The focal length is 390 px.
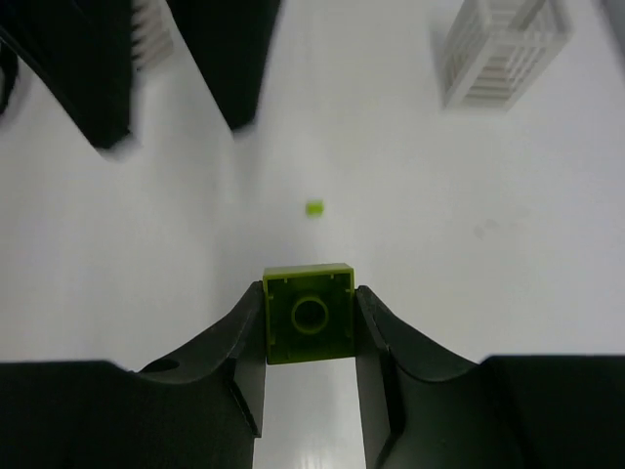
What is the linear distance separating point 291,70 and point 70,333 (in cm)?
33.2

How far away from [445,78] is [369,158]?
13.2 cm

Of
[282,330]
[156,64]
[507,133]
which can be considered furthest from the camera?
[507,133]

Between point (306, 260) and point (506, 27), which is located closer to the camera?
point (306, 260)

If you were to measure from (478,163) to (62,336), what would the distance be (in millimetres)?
419

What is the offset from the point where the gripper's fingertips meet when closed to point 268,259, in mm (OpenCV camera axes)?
(-44, -3, 199)

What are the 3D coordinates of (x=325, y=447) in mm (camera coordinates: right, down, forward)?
(5, 165, 301)

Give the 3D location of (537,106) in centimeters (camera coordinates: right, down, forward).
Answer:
(25.0, -15.2, 43.7)

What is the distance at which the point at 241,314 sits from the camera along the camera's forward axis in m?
0.11

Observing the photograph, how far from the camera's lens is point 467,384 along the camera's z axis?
4.2cm

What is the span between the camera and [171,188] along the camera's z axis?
14.23 inches

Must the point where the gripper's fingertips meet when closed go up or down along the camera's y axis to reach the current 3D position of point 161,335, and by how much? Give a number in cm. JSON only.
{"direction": "down", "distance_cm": 5.8}

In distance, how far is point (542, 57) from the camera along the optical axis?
0.35m

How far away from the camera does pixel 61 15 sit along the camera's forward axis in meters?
0.10

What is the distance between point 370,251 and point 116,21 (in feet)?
0.94

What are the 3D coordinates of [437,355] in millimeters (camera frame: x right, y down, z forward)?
(25, 25, 81)

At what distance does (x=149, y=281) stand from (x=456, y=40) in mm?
380

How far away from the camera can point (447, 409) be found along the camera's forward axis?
1.90 inches

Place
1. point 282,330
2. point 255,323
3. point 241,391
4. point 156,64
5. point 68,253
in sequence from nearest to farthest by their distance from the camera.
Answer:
point 241,391, point 255,323, point 282,330, point 68,253, point 156,64

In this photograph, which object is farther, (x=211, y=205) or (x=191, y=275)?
(x=211, y=205)

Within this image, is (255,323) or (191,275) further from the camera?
(191,275)

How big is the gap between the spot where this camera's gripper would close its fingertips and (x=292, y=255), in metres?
0.20

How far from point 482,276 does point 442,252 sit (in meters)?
0.04

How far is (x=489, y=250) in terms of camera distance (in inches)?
14.64

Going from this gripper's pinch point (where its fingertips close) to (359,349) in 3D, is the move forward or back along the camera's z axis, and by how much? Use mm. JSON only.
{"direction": "back", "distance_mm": 23}

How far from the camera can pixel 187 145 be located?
0.38 m

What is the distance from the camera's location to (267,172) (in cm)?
37.6
